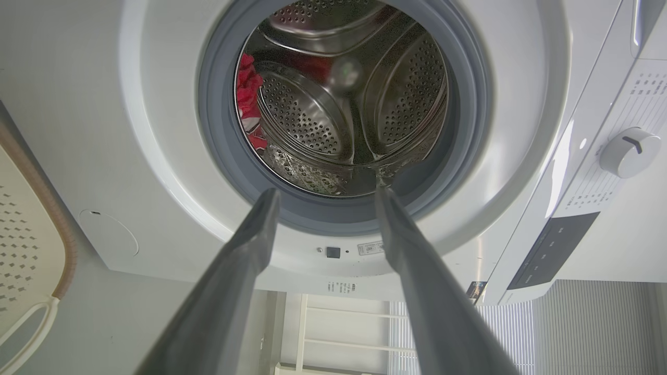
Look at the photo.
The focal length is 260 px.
Distance from camera to the point at x=535, y=192: does it exceed 5 inches? Answer yes or no.
Answer: yes
Distance from camera to the point at x=121, y=96: does it exceed 8 inches? Answer yes or no.
Answer: yes
Distance from camera to the point at x=198, y=254: does it exceed 9.5 inches? Answer yes or no.
Answer: yes
Distance from camera to the point at x=198, y=62: does it exceed 8 inches? Answer yes or no.
Answer: yes
Distance from camera to the point at x=393, y=123: does it exceed 21 inches? Answer yes or no.
Answer: yes
Distance from camera to the point at x=561, y=148: does it exceed 30 inches? Answer yes or no.
Answer: no
In three-dimensional space, how far apart are the point at x=535, y=192 and the point at x=198, y=254?
Answer: Just about 19.9 inches.
Let me check the distance from the point at x=561, y=148 to the point at x=400, y=216.
Answer: Best guess: 12.2 inches.
